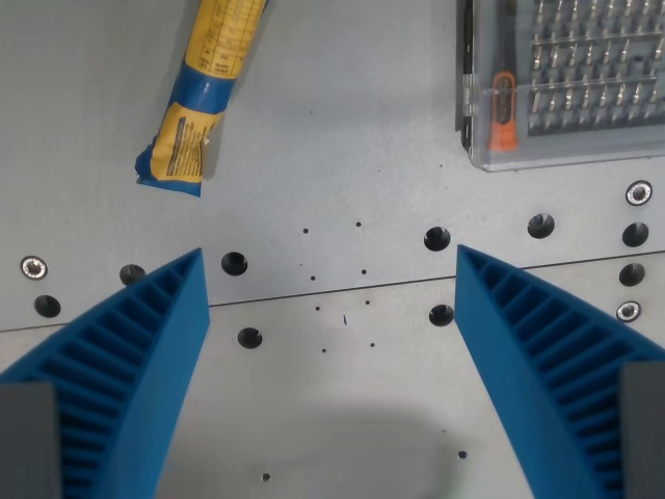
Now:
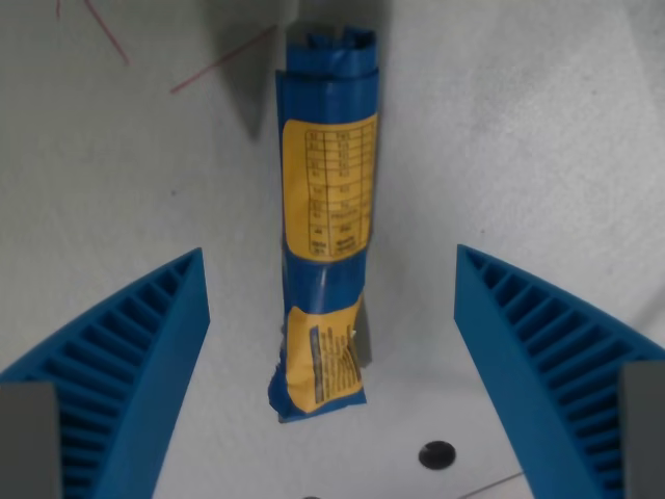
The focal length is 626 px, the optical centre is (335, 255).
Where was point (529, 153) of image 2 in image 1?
[353, 70]
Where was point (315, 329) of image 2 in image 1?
[183, 118]
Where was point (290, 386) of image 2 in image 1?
[153, 158]
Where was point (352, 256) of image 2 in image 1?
[223, 79]
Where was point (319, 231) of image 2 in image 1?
[207, 52]
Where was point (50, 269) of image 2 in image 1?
[17, 20]
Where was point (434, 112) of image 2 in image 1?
[305, 19]
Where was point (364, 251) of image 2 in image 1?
[232, 81]
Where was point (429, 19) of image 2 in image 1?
out of view
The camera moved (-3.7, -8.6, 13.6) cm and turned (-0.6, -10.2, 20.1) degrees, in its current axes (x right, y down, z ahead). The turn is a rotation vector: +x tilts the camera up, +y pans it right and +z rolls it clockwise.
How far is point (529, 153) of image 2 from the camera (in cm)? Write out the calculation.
In image 1: (353, 70)
Lens distortion: small
Without the rotation = (353, 70) rotated by (0.6, 10.2, -20.1) degrees = (397, 46)
Disparity in x = 397 - 529 = -132 px
Pixels from centre = 397 - 335 = 62 px
Depth = (focal length * move right - pixels from centre * move ahead) / disparity = (626 * (-3.7) - 62 * 13.6) / (-132) = (-2316.2 - 843.2) / (-132) = -3159.4 / (-132) = 23.9 cm
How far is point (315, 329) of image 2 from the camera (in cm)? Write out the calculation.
In image 1: (183, 118)
Lens distortion: small
Without the rotation = (183, 118) rotated by (0.6, 10.2, -20.1) degrees = (258, 156)
Disparity in y = 156 - 329 = -173 px
Pixels from centre = 156 - 255 = -99 px
Depth = (focal length * move down - pixels from centre * move ahead) / disparity = (626 * (-8.6) - (-99) * 13.6) / (-173) = (-5383.6 - (-1346.4)) / (-173) = -4037.2 / (-173) = 23.3 cm
